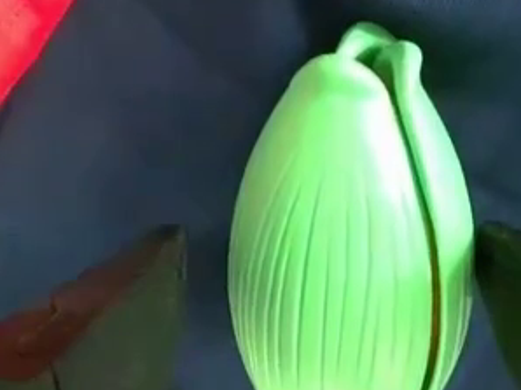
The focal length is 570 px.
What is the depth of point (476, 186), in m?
0.127
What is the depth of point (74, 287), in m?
0.077
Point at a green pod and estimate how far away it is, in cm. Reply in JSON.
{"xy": [352, 271], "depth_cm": 9.4}
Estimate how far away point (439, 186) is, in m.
0.095
